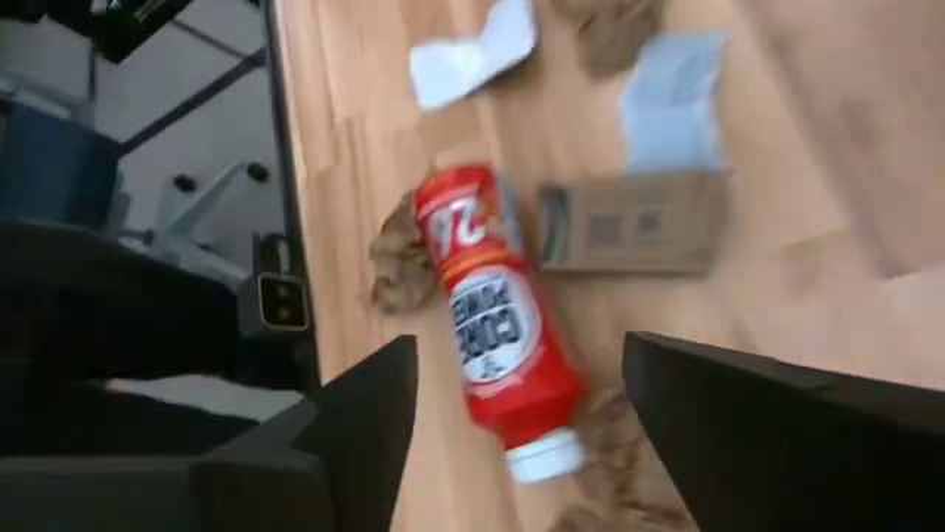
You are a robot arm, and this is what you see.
For the fingertips to be even with the bottle at pixel <495, 318>, the arm must advance 13 cm.
